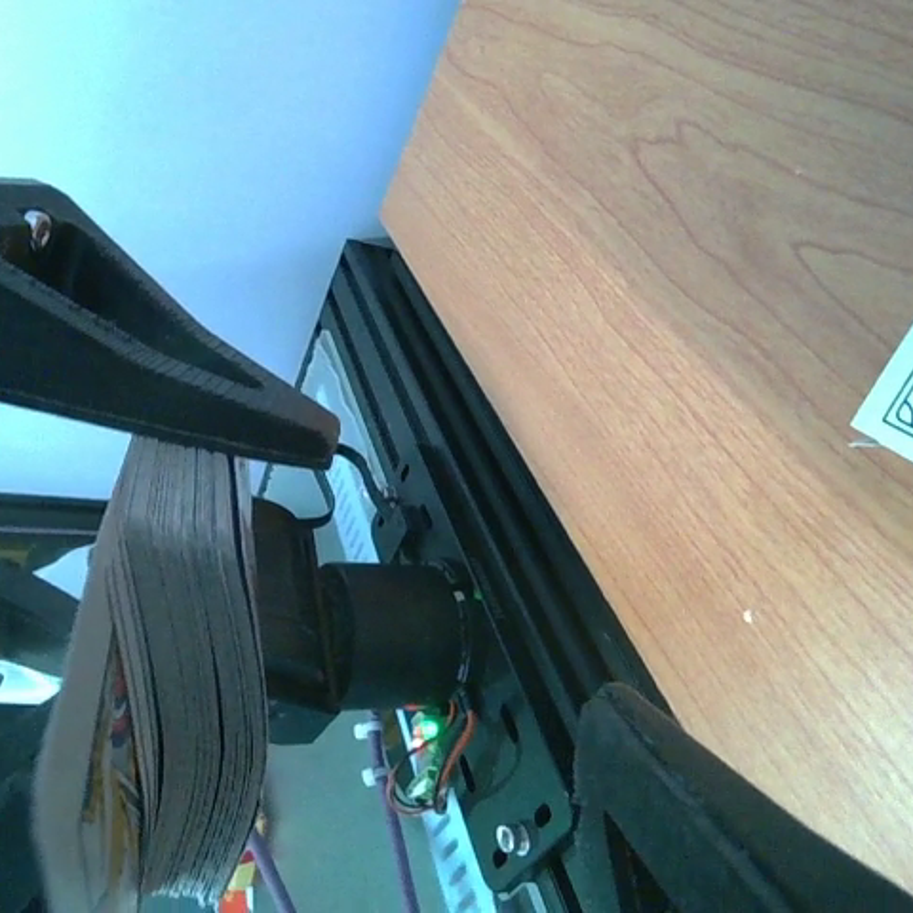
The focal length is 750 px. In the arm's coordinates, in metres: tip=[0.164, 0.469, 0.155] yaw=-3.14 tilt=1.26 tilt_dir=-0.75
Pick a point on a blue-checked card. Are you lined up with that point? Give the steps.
Blue-checked card: pixel (912, 413)
Where the gripper would land if lowered straight down: (364, 719)
Error right in the picture ~ 0.004 m
Error up in the picture ~ 0.057 m
Picture right, in the arm's axes = (cos(yaw), sin(yaw)) = (cos(-3.14), sin(-3.14)) = (-1.000, -0.002)
Picture up, in the arm's axes = (-sin(yaw), cos(yaw)) = (0.002, -1.000)
Move = error right * picture right + error up * picture up = 0.004 * (-1.000, -0.002) + 0.057 * (0.002, -1.000) = (-0.004, -0.057) m
Goal = tip + move = (0.164, 0.469) + (-0.004, -0.057) = (0.160, 0.412) m
Distance to move = sqrt((-0.004)**2 + (-0.057)**2) = 0.057 m
Lined up (within 0.02 m)? 0.057 >= 0.02, so no
